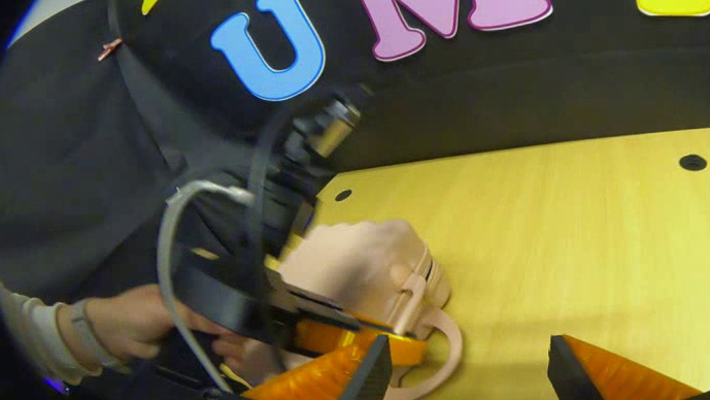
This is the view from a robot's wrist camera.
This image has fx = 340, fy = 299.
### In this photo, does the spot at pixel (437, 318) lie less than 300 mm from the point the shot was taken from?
No.

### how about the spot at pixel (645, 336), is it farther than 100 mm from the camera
Yes.

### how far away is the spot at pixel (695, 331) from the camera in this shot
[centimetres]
About 18.0 cm.

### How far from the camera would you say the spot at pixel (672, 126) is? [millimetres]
About 419 mm.

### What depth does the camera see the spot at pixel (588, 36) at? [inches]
About 15.8 in.

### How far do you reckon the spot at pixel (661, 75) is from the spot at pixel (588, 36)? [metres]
About 0.171 m.

